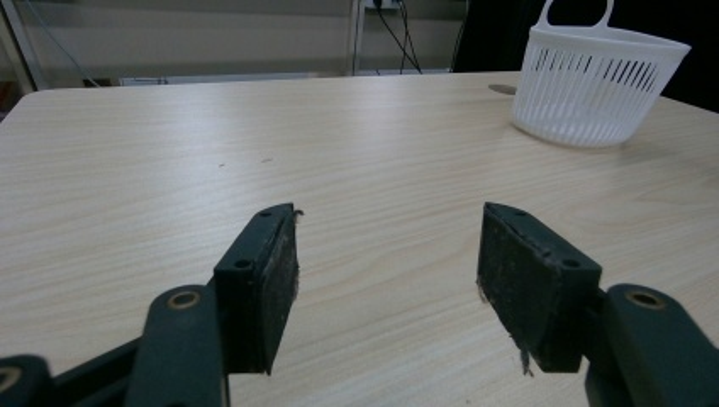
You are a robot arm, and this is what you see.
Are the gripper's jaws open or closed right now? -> The jaws are open, with a wide gap between them.
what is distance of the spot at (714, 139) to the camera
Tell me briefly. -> Depth: 43.8 cm.
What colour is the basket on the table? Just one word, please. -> White
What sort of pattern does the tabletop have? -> It has a light wood-grain pattern with fine streaks.
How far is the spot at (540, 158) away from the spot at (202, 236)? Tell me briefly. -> Straight line: 29.8 cm.
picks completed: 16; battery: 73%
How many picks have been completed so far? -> 16 picks
